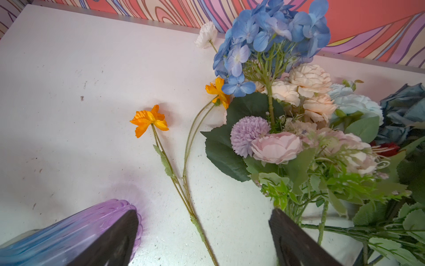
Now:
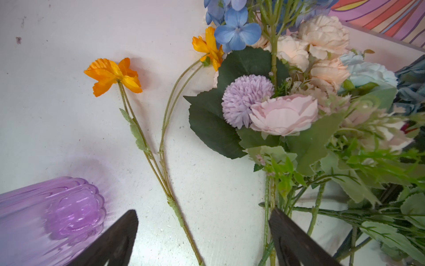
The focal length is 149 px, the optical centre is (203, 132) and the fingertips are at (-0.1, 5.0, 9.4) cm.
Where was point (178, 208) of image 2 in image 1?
[199, 225]
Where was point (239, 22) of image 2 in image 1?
[239, 81]
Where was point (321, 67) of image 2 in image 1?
[310, 103]
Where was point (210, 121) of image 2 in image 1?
[222, 151]
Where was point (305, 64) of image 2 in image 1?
[297, 101]
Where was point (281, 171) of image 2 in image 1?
[280, 192]
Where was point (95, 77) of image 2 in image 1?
[137, 124]
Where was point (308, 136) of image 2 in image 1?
[296, 164]
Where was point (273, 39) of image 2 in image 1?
[268, 85]
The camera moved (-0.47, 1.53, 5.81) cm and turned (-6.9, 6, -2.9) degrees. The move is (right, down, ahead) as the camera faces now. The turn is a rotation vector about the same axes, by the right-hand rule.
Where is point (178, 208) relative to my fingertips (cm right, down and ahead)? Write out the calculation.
Match in image 1: (199, 225)
Lens distortion: small
With the camera's turn undone = (199, 225) rotated by (6.9, -6, 2.9) degrees = (180, 202)
Shift in y = 202 - 208 = -6 px, too small to triangulate
Estimated depth ≈ 23.2 cm
Right of the camera ≈ -3.9 cm
Down from the camera ≈ 11.0 cm
From the fingertips = (right, down, depth) - fingertips = (-3.9, 11.0, 23.2) - (-0.1, 5.0, 9.4) = (-3.8, 6.0, 13.8) cm
Would the fingertips close on that exact spot? no
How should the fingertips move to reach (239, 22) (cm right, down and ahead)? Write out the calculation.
Match in image 1: (239, 81)
Lens distortion: small
With the camera's turn undone = (239, 81) rotated by (6.9, -6, 2.9) degrees = (227, 63)
Shift in y = 63 - 22 = 41 px
Pixels from centre = 63 - 132 = -69 px
Depth = (focal length · move down - pixels from centre · move ahead) / shift = (149 · 1.53 - (-69) · 5.81) / 41 = (227.97 - (-400.89)) / 41 = 628.86 / 41 = 15.3 cm
Right of the camera ≈ 3.7 cm
Down from the camera ≈ -10.6 cm
From the fingertips = (right, down, depth) - fingertips = (3.7, -10.6, 15.3) - (-0.1, 5.0, 9.4) = (3.8, -15.6, 5.9) cm
Would the fingertips close on that exact spot? no
